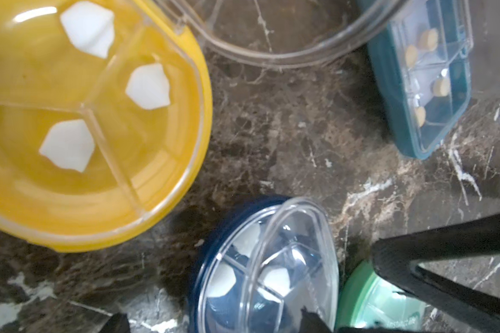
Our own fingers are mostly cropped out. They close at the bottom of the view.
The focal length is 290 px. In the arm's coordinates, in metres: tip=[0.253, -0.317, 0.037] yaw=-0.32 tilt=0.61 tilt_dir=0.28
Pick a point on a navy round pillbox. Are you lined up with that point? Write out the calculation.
Navy round pillbox: pixel (218, 289)
Spot straight below the gripper: (199, 315)
Offset right in the picture ~ 0.013 m
Offset up in the picture ~ 0.002 m
Picture right, in the arm's axes = (cos(yaw), sin(yaw)) = (cos(-0.32), sin(-0.32)) = (0.949, -0.315)
Picture up, in the arm's axes = (-sin(yaw), cos(yaw)) = (0.315, 0.949)
Move = offset right * picture right + offset up * picture up = 0.013 * (0.949, -0.315) + 0.002 * (0.315, 0.949) = (0.013, -0.002) m
Target = tip + move = (0.253, -0.317) + (0.013, -0.002) = (0.266, -0.319) m
Length of the move = sqrt(0.013**2 + (-0.002)**2) = 0.013 m
Lined up (within 0.02 m)? 0.013 < 0.02, so yes
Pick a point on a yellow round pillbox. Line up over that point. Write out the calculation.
Yellow round pillbox: pixel (49, 97)
Spot straight below the gripper: (199, 315)
Offset right in the picture ~ -0.040 m
Offset up in the picture ~ 0.071 m
Picture right, in the arm's axes = (cos(yaw), sin(yaw)) = (cos(-0.32), sin(-0.32)) = (0.949, -0.315)
Picture up, in the arm's axes = (-sin(yaw), cos(yaw)) = (0.315, 0.949)
Move = offset right * picture right + offset up * picture up = -0.040 * (0.949, -0.315) + 0.071 * (0.315, 0.949) = (-0.016, 0.080) m
Target = tip + move = (0.253, -0.317) + (-0.016, 0.080) = (0.237, -0.237) m
Length of the move = sqrt((-0.016)**2 + 0.080**2) = 0.082 m
Lined up before moving (within 0.02 m)? 0.082 >= 0.02, so no
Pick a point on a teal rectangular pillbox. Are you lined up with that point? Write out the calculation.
Teal rectangular pillbox: pixel (414, 58)
Spot straight below the gripper: (199, 315)
Offset right in the picture ~ 0.134 m
Offset up in the picture ~ 0.096 m
Picture right, in the arm's axes = (cos(yaw), sin(yaw)) = (cos(-0.32), sin(-0.32)) = (0.949, -0.315)
Picture up, in the arm's axes = (-sin(yaw), cos(yaw)) = (0.315, 0.949)
Move = offset right * picture right + offset up * picture up = 0.134 * (0.949, -0.315) + 0.096 * (0.315, 0.949) = (0.157, 0.049) m
Target = tip + move = (0.253, -0.317) + (0.157, 0.049) = (0.410, -0.268) m
Length of the move = sqrt(0.157**2 + 0.049**2) = 0.164 m
Lined up (within 0.02 m)? 0.164 >= 0.02, so no
